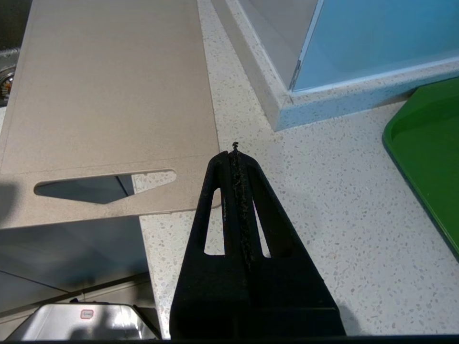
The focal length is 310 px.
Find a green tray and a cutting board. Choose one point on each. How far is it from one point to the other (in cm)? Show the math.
Green tray: at (444, 137), depth ≈ 34.5 cm
Cutting board: at (111, 115), depth ≈ 33.2 cm
Gap across the image ≈ 37.3 cm
Depth gap = 34.5 - 33.2 = 1.3 cm
Total distance = sqrt(gap across the image^2 + depth gap^2) = sqrt(37.3^2 + 1.3^2) = 37.3 cm
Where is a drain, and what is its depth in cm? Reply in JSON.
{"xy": [1, 82], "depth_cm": 66.8}
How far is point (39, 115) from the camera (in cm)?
33.5
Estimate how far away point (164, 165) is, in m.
0.310
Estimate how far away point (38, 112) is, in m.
0.337
